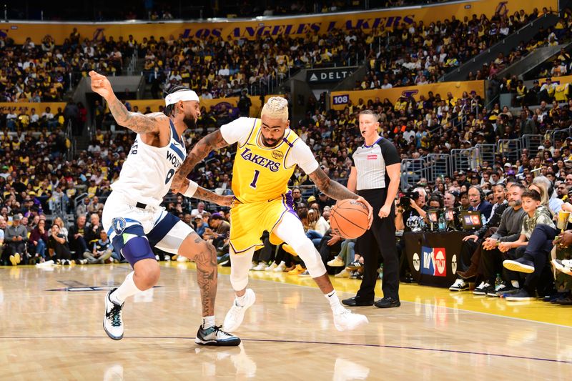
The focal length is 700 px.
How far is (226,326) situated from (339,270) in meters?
6.94

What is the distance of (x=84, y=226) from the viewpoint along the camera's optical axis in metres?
18.0

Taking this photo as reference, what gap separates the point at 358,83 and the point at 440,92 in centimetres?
385

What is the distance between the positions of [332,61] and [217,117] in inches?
230

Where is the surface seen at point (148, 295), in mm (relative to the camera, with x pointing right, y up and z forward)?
(-1853, -1415, 9477)

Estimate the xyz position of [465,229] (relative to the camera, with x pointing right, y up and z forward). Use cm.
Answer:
(250, -54, 977)

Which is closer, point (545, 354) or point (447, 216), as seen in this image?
point (545, 354)

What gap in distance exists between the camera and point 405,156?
843 inches

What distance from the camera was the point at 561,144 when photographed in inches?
678

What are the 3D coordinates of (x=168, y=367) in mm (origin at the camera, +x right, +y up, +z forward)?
(-784, -1178, 4695)

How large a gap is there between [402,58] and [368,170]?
21.4m

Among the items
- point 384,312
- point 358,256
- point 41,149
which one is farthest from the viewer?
point 41,149

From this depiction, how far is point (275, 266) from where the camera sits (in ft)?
46.8

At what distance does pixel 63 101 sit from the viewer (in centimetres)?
3075

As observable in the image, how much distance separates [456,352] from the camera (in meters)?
5.06

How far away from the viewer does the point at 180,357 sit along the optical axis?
505 centimetres

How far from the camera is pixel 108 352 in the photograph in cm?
526

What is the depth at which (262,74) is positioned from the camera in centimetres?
3077

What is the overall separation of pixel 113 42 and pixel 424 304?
28.9 meters

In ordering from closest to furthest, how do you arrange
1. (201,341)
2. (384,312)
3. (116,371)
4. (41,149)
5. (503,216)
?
(116,371), (201,341), (384,312), (503,216), (41,149)

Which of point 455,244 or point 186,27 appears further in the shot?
point 186,27

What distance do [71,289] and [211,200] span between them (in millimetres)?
5201

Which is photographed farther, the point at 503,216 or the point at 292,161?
the point at 503,216
